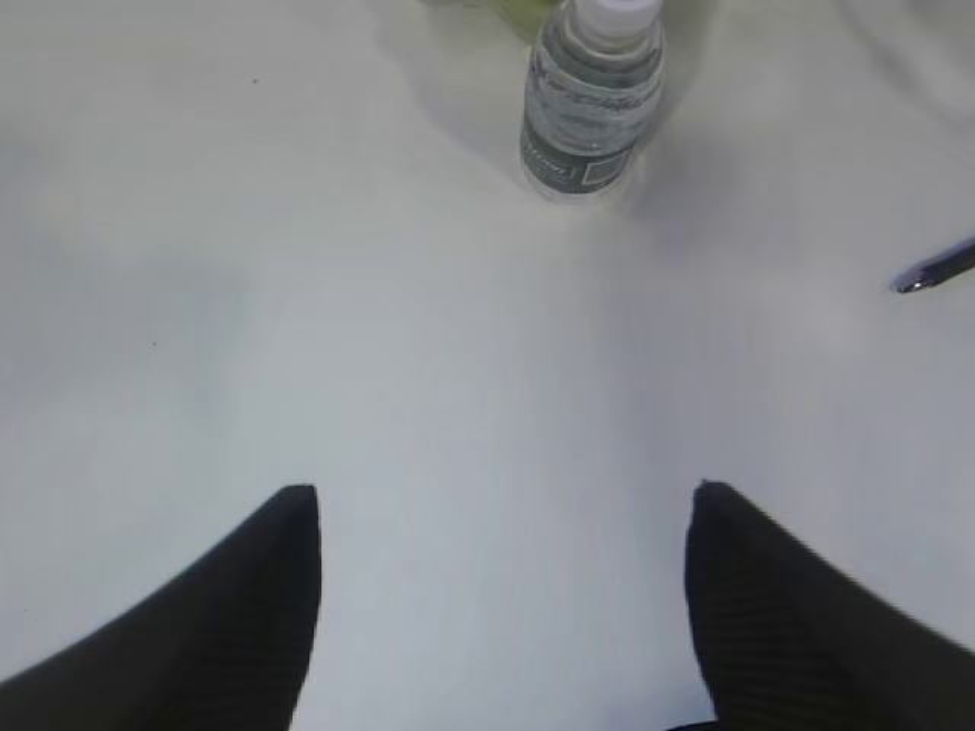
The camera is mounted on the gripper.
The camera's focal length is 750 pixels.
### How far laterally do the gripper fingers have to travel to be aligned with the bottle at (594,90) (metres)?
right by 0.04m

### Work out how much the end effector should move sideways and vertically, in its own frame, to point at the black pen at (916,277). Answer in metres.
right by 0.23m, then down by 0.04m

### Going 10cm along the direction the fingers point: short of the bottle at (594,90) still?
yes

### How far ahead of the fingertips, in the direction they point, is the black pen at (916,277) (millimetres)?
~302mm

